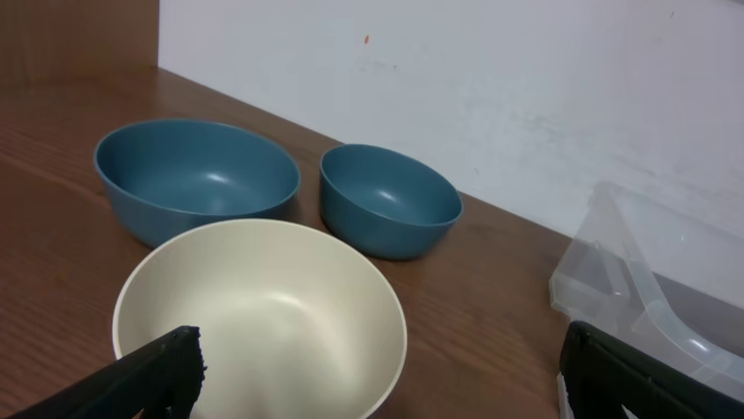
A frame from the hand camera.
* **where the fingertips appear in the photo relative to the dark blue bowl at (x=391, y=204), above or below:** below
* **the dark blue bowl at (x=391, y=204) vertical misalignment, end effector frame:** 13.7 centimetres down
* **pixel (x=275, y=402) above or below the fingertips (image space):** below
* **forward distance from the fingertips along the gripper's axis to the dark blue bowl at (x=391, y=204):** 37.5 centimetres
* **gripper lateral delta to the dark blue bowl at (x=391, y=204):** 2.1 centimetres to the right
